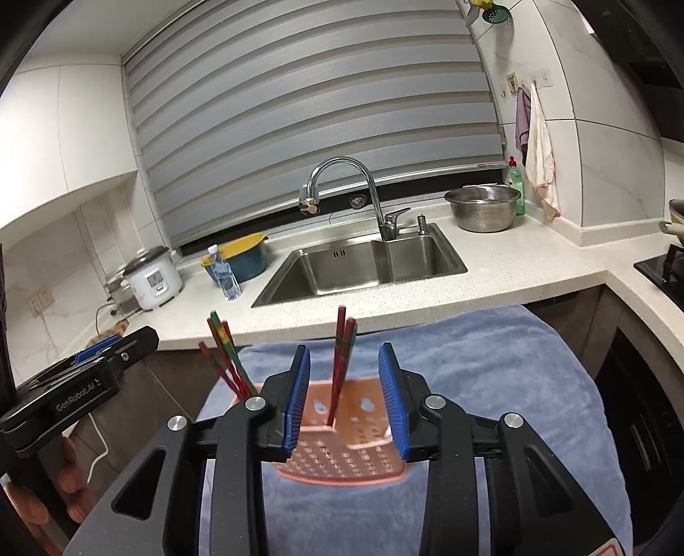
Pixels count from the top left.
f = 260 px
**Question:** Estimate how far from the lens the surface at [418, 226] is. Tell me briefly.
**Answer:** It's 37.7 inches away.

**Question:** Estimate how far from the lens the surface at [473, 92] is. Tell me briefly.
**Answer:** It's 29.4 inches away.

**Question:** Estimate how far from the lens the surface at [211, 101] is. Tell me briefly.
**Answer:** It's 33.5 inches away.

